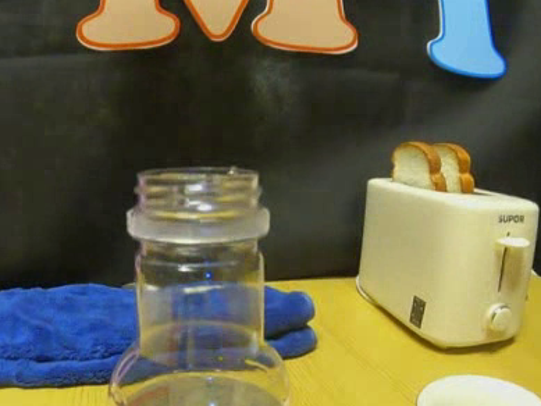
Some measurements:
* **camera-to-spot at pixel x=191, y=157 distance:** 51.1 centimetres
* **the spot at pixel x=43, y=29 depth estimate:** 42.5 centimetres
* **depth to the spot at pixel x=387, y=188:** 46.6 centimetres
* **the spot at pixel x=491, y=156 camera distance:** 60.7 centimetres
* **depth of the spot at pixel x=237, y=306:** 10.5 centimetres
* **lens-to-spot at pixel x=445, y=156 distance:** 44.5 centimetres
